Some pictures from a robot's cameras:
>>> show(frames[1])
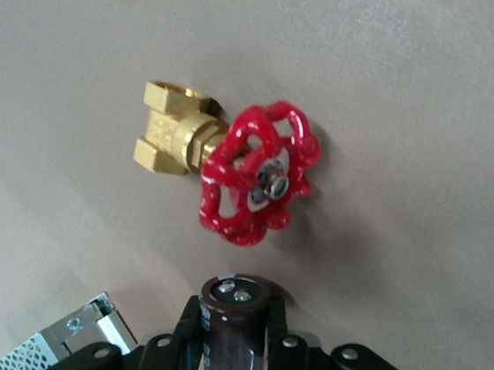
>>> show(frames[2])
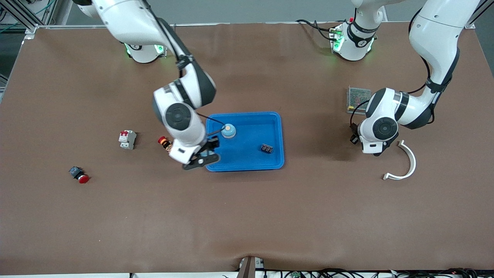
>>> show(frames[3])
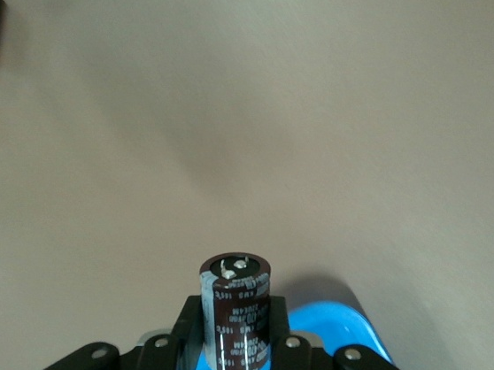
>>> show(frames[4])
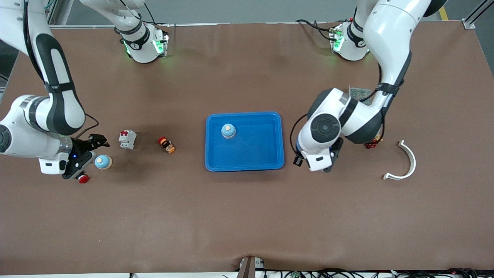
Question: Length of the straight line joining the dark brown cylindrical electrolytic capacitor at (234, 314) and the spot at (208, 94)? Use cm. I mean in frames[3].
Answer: About 19.6 centimetres.

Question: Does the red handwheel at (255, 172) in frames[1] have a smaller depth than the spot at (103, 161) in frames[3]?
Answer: Yes.

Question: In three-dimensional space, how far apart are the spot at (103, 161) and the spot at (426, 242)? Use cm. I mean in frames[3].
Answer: About 28.3 centimetres.

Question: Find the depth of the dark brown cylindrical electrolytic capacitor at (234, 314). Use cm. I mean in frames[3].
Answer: About 13.4 centimetres.

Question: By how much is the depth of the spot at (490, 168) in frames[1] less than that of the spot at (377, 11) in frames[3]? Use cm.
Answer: 14.0 centimetres.

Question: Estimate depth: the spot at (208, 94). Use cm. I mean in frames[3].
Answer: About 28.3 centimetres.

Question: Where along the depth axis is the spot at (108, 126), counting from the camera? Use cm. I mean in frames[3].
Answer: About 30.4 centimetres.

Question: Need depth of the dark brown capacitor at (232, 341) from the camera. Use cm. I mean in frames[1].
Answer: About 13.4 centimetres.

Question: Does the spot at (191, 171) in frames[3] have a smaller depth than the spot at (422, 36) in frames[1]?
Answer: No.

